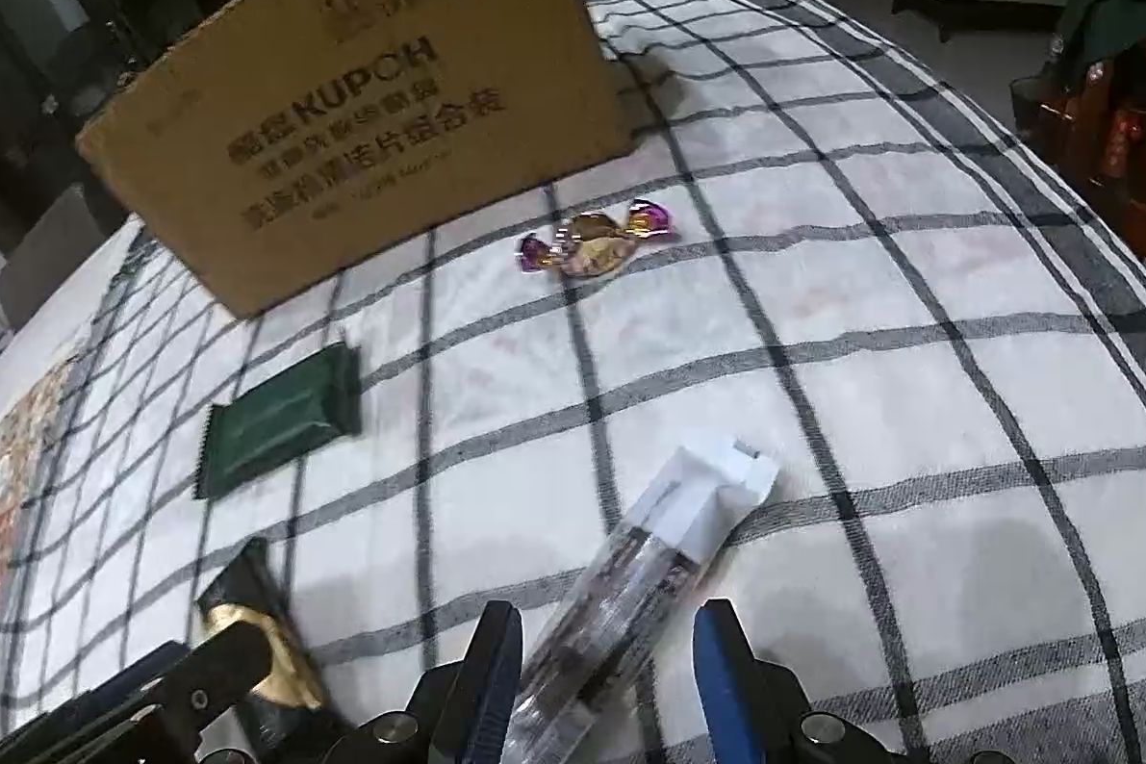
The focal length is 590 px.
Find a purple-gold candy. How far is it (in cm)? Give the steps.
Position in the image: (590, 243)
Endpoints: (519, 261), (670, 224)
Span in pixels = sqrt((670 - 519)^2 + (261 - 224)^2) = 155 px
Physical span: about 5.8 cm
Depth = focal length * physical span / span in pixels = 590 * 5.8 / 155 = 22.1 cm
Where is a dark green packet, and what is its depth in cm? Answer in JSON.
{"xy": [307, 404], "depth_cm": 21.5}
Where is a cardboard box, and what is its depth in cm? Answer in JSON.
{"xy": [419, 69], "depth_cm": 19.3}
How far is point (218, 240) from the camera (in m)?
0.23
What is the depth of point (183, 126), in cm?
17.7
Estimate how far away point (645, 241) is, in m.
0.22
